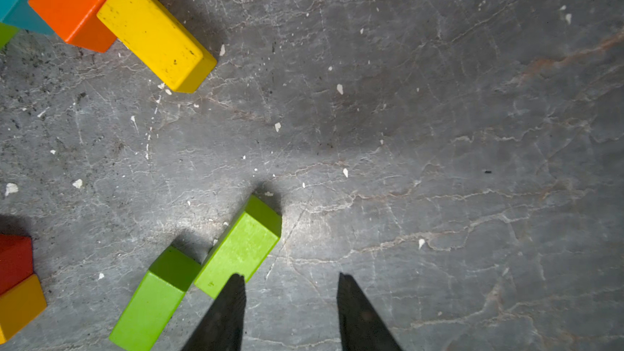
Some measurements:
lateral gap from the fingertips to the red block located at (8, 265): Left 8 inches
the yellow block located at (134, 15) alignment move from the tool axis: Left 4 inches, then up 3 inches
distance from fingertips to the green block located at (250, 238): 3 inches
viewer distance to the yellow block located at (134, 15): 5 inches
